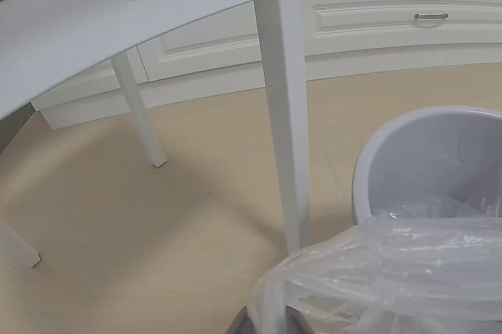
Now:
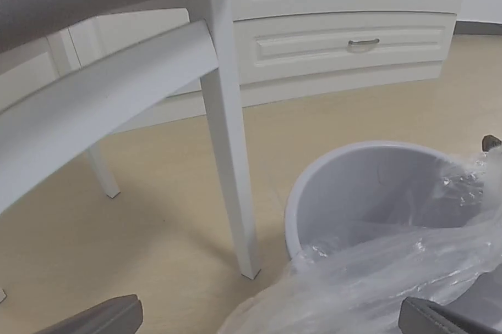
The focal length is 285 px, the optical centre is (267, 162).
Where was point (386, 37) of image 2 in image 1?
[455, 13]
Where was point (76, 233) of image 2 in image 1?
[118, 200]
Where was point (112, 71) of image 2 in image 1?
out of view
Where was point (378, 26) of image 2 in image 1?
[447, 0]
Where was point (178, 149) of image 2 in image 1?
[229, 121]
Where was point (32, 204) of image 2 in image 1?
[77, 170]
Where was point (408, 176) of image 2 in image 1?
[494, 151]
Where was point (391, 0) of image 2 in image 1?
out of view
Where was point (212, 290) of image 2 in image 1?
[255, 270]
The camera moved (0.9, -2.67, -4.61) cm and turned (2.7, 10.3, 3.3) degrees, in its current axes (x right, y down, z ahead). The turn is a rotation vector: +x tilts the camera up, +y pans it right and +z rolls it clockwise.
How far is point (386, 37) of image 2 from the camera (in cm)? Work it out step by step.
In image 1: (455, 13)
Lens distortion: too large to triangulate
Depth by eye ≈ 82.2 cm
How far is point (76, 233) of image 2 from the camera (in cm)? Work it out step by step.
In image 1: (118, 200)
Lens distortion: too large to triangulate
Depth by eye ≈ 51.4 cm
